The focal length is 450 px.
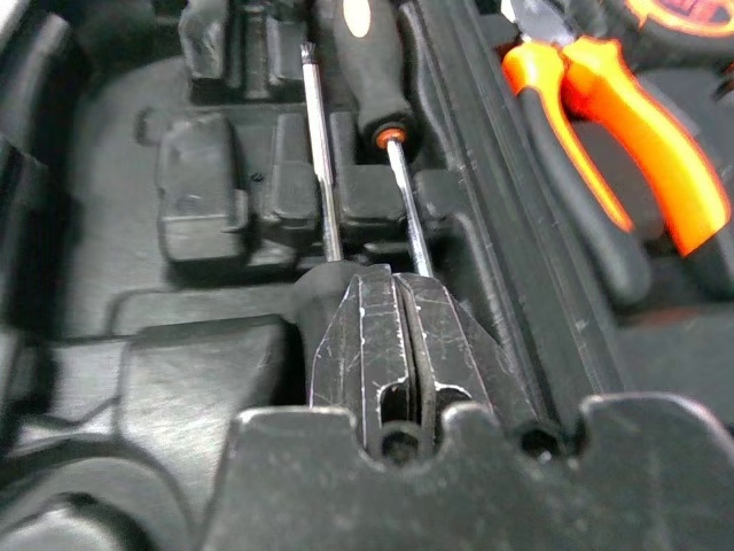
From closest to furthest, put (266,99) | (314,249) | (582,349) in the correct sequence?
(582,349), (314,249), (266,99)

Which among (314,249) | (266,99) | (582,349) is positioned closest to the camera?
(582,349)

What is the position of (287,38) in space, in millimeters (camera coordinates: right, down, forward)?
(-26, -82, 159)

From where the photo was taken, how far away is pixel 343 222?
117mm

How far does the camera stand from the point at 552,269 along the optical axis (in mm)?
102

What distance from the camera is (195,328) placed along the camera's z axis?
9.4 centimetres

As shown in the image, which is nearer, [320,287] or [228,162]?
[320,287]

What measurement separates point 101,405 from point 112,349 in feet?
0.04

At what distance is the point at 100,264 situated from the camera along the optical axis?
12.2 centimetres

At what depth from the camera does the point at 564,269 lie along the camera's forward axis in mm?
101

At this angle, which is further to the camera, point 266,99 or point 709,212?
point 266,99

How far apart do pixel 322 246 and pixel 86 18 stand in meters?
0.12

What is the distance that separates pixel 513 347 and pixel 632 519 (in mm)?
54

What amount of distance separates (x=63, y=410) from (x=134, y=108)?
0.345 feet

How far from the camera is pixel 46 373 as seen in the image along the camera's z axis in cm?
9.4

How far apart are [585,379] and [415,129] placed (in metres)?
0.09

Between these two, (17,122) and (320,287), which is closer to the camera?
(320,287)

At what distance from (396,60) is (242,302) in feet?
0.30

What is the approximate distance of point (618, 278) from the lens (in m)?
0.11

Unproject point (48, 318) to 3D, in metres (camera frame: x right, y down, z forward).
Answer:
(-0.077, 0.011, 0.110)

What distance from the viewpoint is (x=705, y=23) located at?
0.17 meters

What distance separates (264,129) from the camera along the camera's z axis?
14.2 cm

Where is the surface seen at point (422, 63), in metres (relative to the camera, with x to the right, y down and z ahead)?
(0.019, -0.067, 0.145)
